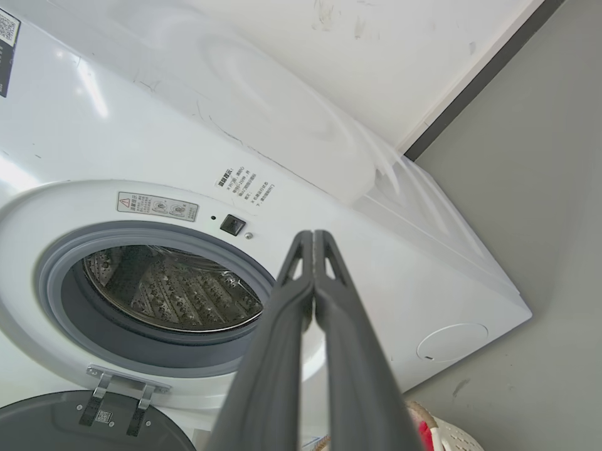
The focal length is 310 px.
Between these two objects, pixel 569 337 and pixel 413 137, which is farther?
pixel 413 137

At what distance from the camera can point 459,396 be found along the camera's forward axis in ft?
1.75

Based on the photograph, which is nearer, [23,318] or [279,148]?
[279,148]

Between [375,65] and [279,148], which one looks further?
[375,65]

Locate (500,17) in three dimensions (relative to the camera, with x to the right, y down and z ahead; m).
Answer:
(0.484, -0.508, 0.714)

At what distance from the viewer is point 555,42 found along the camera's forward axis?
0.67 metres

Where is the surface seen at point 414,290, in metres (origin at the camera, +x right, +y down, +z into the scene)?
(0.152, 0.087, 0.409)

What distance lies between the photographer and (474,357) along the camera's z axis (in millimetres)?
542

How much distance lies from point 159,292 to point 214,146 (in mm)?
585

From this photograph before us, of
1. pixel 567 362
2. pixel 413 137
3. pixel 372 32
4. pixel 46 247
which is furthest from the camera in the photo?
pixel 413 137

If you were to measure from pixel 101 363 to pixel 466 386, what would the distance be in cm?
63.5

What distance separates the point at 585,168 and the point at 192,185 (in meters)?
0.64

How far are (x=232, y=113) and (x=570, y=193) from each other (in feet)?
1.90

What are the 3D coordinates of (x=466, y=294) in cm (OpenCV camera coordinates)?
(23.0, 9.6, 42.2)

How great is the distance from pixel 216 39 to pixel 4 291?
0.49 meters

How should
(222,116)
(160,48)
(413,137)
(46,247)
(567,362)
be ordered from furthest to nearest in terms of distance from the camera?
(413,137) > (567,362) > (46,247) > (160,48) > (222,116)

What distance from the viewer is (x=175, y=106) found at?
261 mm

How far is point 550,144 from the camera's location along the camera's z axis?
58.8 centimetres

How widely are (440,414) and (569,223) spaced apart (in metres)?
0.40

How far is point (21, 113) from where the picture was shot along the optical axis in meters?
0.26

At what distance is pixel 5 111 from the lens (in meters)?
0.26

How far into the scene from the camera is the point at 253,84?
0.45 meters

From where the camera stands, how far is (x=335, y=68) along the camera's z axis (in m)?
0.81
